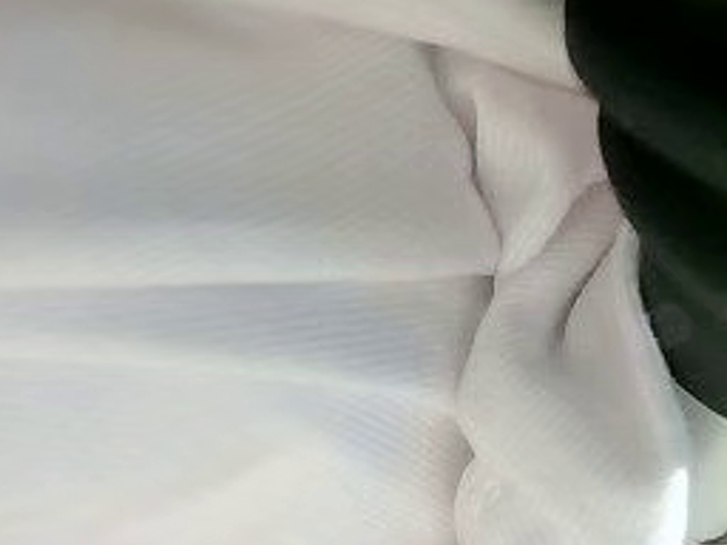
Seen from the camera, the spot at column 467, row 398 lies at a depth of 86 mm.
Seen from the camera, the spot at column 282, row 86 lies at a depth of 77 mm.
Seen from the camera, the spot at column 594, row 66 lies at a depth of 74 mm.
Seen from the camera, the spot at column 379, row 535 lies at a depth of 88 mm.
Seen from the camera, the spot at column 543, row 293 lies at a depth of 84 mm.
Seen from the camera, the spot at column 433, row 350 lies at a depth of 86 mm.
